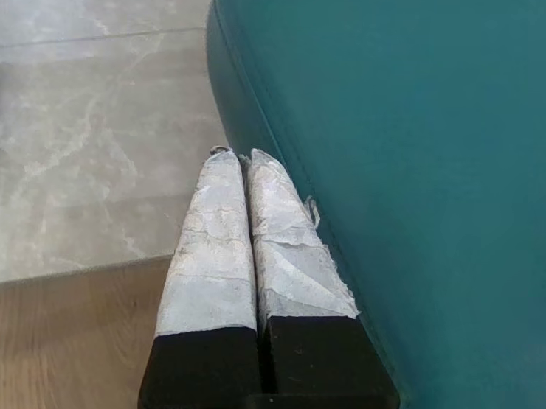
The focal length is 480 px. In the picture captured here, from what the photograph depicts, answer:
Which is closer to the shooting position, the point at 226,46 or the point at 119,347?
the point at 226,46

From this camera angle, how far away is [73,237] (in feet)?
2.579

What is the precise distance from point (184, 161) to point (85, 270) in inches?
11.35

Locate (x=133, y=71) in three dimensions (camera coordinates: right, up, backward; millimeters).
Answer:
(-312, 297, -1034)

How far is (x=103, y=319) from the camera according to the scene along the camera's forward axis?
72.3 cm

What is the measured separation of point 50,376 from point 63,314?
0.094 m

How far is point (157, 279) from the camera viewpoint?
2.547 ft

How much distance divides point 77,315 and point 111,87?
51.3cm

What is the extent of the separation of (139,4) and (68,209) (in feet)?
2.077

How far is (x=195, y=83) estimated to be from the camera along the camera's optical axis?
104.9cm

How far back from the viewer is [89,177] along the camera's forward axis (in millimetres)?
859

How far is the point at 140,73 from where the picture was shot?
3.396 ft

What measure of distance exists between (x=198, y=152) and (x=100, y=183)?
20.2 cm

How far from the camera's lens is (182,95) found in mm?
1020

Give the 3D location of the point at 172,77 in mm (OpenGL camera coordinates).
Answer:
(-226, 283, -1047)

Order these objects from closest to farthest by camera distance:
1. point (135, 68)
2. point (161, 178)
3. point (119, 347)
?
point (119, 347) → point (161, 178) → point (135, 68)

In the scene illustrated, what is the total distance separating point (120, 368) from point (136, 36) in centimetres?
77.2

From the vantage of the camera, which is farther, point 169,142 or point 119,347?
point 169,142

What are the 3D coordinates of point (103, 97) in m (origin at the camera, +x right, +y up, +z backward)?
(-0.360, 0.228, -0.976)

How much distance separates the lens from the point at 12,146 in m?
0.865

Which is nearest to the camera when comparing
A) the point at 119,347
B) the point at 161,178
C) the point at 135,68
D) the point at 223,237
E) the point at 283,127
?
the point at 223,237

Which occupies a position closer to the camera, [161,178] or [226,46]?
[226,46]

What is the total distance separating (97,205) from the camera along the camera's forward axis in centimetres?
83.0
